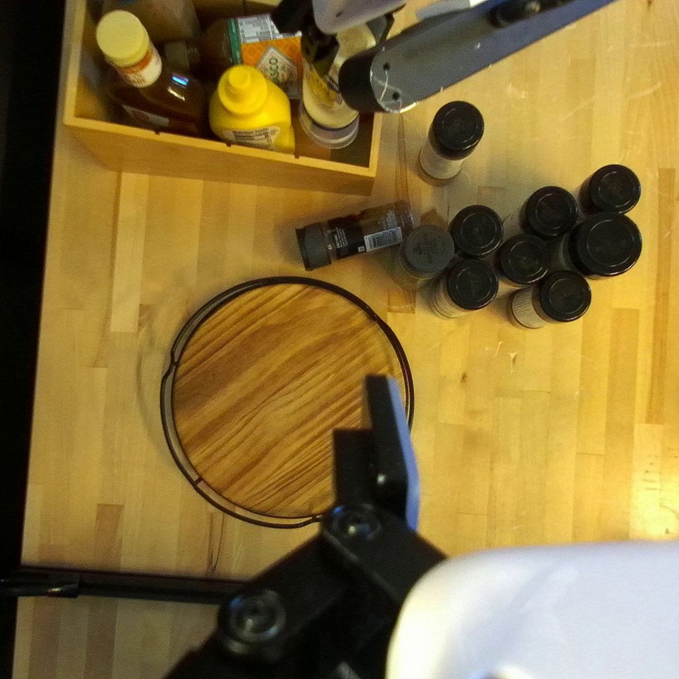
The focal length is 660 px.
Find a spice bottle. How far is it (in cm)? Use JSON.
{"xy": [353, 234], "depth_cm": 63.4}
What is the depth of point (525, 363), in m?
0.667
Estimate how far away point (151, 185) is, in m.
0.681
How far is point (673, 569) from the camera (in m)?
0.077
